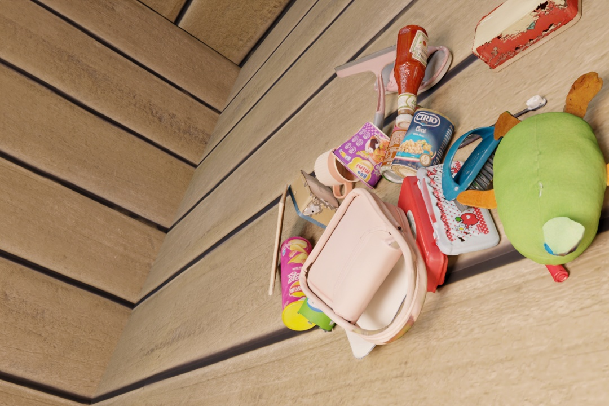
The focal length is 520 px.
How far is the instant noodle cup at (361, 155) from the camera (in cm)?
101.8
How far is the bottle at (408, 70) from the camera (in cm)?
95.5
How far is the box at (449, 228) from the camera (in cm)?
76.3
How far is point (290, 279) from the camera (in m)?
0.999
